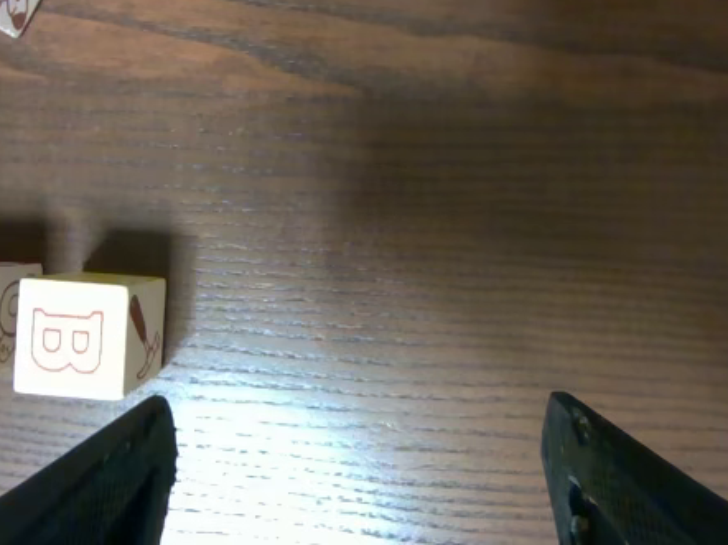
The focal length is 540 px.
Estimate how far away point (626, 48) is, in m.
0.16
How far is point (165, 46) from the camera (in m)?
0.17
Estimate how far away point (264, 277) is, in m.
0.17
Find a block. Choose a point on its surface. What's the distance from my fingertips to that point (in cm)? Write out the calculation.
Where the fingertips would meet: at (348, 442), depth ≈ 9.5 cm
Block: at (88, 313), depth ≈ 13.8 cm
Forward = object depth - fingertip depth = 13.8 - 9.5 = 4.3 cm
Right of the fingertips ≈ -6.8 cm
Down from the fingertips ≈ -1.7 cm
Distance = sqrt(forward^2 + right^2 + down^2) = sqrt(4.3^2 + (-6.8)^2 + (-1.7)^2) = 8.2 cm
